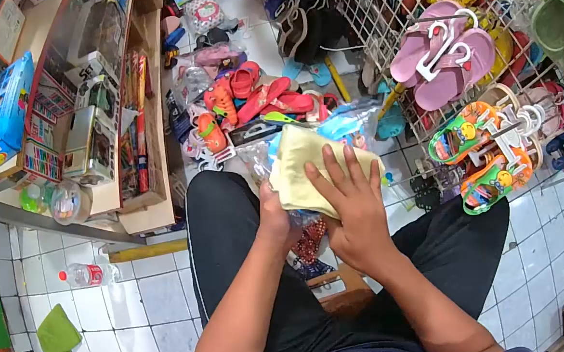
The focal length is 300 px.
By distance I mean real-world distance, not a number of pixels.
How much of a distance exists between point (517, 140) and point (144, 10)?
1385mm

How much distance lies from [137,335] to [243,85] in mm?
1085

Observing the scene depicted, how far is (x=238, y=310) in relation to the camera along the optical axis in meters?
0.401

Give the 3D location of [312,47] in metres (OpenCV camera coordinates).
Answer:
(0.107, -0.464, 0.996)

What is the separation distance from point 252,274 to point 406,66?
0.476m

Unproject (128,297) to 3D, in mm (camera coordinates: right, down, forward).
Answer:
(-642, 508, 1035)

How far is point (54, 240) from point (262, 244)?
1300mm

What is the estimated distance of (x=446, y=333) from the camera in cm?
31.2

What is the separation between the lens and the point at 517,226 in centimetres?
101.3

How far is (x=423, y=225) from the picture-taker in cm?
67.6

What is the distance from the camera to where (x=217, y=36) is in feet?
4.035

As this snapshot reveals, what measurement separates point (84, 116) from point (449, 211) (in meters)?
0.845

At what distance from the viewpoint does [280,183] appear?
35.9cm

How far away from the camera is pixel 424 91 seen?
51.1 cm

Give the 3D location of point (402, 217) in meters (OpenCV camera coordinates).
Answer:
(0.445, 0.158, 1.031)

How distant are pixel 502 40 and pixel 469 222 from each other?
0.360 meters

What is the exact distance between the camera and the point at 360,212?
34.8 centimetres

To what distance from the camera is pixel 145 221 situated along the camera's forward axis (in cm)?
88.9
